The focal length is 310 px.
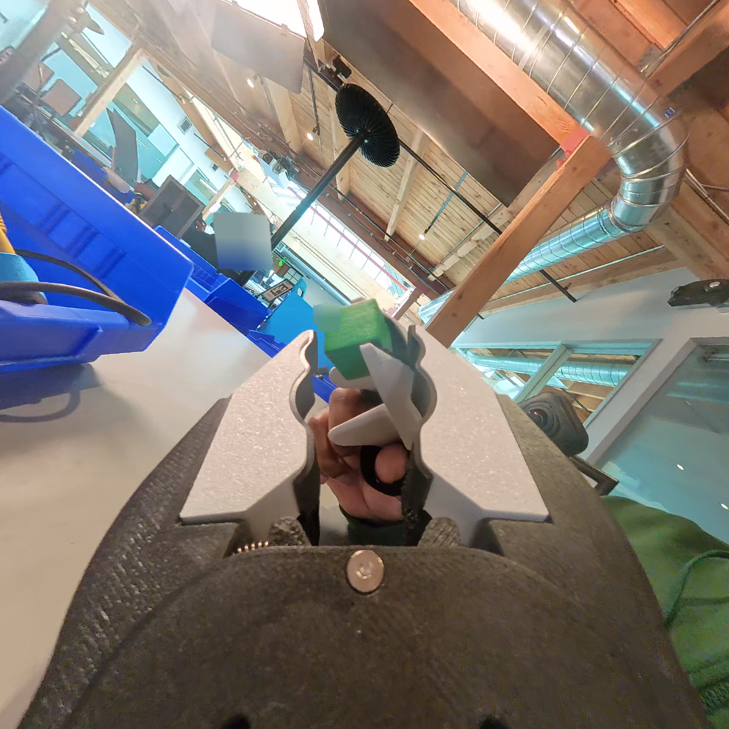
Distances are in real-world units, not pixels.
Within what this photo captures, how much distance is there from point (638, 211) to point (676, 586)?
2.203 metres

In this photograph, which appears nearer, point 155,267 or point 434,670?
point 434,670

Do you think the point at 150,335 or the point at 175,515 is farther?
the point at 150,335

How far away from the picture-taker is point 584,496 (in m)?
0.066

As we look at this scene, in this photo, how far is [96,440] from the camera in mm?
171

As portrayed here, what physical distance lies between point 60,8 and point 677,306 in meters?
3.216

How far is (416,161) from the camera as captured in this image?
12.179 ft

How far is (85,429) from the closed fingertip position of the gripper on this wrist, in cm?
16.7

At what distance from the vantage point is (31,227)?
21.8cm

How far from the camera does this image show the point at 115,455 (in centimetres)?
17.3

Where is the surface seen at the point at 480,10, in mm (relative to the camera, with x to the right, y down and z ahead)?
(549, -1684, 1454)

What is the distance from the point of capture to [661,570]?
0.264m

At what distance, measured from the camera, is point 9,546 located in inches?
4.29

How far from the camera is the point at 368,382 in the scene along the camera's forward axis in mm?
198

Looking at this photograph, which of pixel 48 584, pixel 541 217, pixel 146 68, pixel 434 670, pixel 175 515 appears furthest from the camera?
pixel 146 68

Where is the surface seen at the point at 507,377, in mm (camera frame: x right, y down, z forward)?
(2085, 197, 4474)

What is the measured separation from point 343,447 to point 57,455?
0.483ft

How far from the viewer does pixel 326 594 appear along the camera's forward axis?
48 mm

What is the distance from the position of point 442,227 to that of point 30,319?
215.70 inches

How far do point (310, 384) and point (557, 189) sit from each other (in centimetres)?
230.2

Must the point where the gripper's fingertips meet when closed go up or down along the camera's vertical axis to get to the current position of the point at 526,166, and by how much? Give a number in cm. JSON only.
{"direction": "up", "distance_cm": 128.6}

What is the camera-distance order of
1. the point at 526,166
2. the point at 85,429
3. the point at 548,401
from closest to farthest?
the point at 85,429 < the point at 548,401 < the point at 526,166

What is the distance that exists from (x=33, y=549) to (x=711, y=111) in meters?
3.173

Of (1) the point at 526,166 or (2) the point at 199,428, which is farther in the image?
(1) the point at 526,166

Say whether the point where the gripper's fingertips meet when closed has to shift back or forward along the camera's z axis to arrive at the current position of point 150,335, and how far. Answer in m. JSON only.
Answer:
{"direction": "forward", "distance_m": 0.072}

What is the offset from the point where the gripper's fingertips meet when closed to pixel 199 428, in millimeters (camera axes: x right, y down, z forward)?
(-45, 33, -70)

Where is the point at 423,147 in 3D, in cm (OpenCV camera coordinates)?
(69.2, -253.3, 356.3)
